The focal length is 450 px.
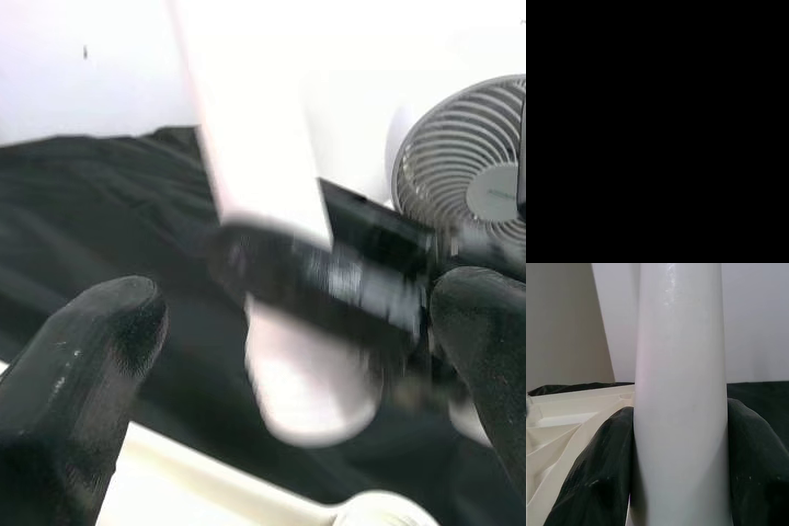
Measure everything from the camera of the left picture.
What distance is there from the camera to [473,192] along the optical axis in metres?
0.489

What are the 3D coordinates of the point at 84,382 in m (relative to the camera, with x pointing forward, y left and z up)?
(0.063, 0.025, -0.017)

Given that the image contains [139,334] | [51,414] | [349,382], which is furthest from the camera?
[349,382]

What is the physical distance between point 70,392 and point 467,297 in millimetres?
71

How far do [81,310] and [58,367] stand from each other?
1.5 cm

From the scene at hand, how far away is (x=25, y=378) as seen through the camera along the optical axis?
0.062m

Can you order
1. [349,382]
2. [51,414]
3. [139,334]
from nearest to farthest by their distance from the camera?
[51,414] → [139,334] → [349,382]

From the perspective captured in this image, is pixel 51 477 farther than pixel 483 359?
No

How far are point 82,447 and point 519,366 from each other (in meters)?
0.067

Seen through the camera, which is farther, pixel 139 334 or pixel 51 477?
pixel 139 334

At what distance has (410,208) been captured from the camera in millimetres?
529

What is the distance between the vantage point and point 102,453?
0.067 meters

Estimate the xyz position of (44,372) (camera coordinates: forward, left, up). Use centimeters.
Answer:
(6.2, 3.0, -1.5)

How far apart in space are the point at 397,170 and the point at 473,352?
1.514 ft

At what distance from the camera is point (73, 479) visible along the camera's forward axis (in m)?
0.060

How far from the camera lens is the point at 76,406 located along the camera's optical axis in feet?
0.198

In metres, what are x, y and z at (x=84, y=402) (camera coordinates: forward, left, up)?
(0.062, 0.025, -0.019)

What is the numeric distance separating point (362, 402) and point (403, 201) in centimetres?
42.9

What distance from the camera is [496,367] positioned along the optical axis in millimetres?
77

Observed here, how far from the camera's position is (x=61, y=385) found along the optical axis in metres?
0.061

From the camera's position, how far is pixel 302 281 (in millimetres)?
116
